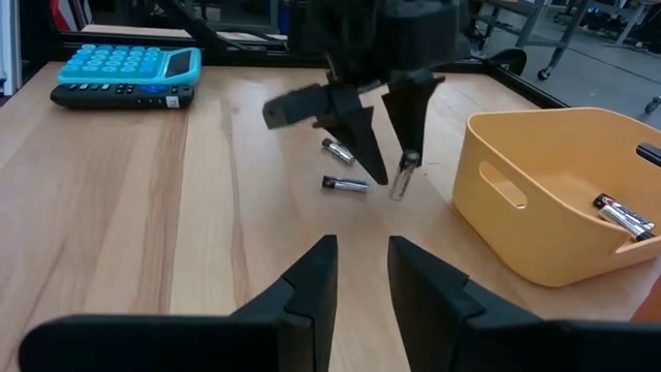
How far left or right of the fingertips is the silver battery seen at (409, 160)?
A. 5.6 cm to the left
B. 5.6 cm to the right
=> B
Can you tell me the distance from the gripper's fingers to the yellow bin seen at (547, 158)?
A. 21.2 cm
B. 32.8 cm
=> B
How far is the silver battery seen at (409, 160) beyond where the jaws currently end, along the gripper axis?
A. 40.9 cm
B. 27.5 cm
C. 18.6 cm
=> C
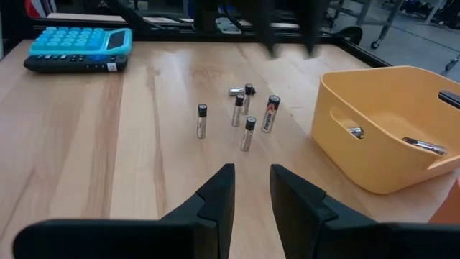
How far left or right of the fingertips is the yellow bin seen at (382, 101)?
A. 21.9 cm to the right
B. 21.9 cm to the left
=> A
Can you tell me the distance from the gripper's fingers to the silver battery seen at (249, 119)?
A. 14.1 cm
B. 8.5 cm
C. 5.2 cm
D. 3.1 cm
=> A
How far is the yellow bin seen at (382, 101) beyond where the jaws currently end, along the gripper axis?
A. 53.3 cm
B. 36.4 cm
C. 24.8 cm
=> C
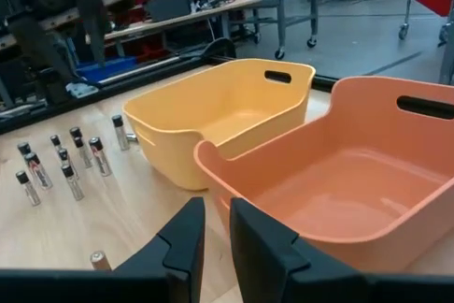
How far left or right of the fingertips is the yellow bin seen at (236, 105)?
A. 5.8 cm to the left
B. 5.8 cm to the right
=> B
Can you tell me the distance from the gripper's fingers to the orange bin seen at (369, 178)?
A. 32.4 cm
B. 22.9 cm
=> B
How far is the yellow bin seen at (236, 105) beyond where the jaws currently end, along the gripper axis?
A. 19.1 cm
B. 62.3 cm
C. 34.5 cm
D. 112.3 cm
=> C
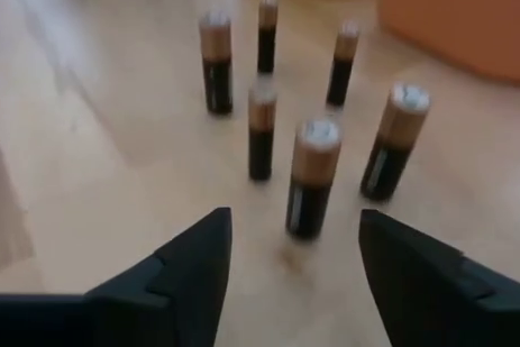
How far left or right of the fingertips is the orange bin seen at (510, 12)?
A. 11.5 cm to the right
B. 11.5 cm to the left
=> A
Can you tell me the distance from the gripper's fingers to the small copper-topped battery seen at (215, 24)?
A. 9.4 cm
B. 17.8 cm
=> A
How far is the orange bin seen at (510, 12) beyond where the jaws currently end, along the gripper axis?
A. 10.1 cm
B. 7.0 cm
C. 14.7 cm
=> A
